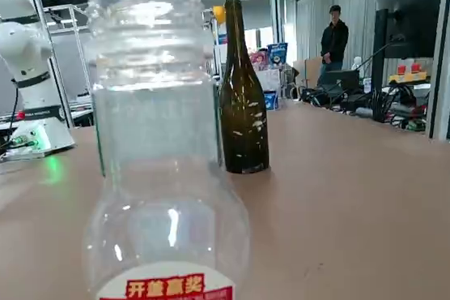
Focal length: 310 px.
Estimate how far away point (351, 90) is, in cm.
137.2
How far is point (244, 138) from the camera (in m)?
0.56
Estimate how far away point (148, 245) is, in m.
0.09
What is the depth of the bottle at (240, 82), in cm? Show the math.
Physical size ~ 6.4 cm
Edge pixels: (222, 85), (258, 81)
Size in pixels = sqrt((258 - 222)**2 + (85 - 81)**2) = 36 px
Depth = focal length * physical size / size in pixels = 310 * 6.4 / 36 = 55.1 cm
